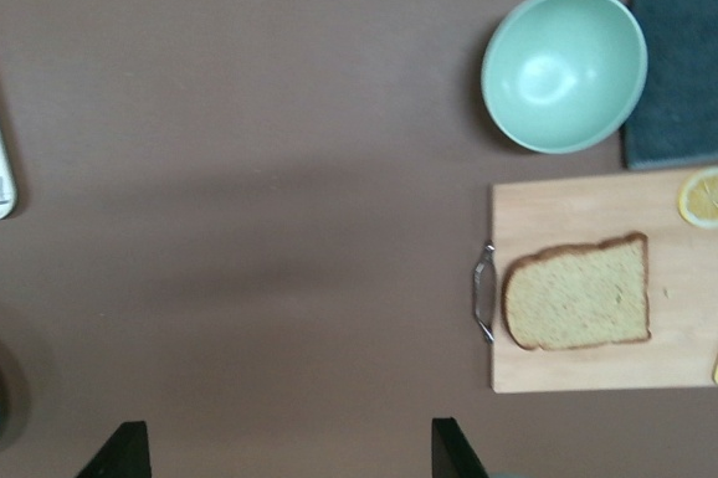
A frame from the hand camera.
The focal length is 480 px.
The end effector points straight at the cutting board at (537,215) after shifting 230 millimeters to the right and 59 millimeters up.
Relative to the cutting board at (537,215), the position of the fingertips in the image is lower.
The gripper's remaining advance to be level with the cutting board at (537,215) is 328 millimeters.
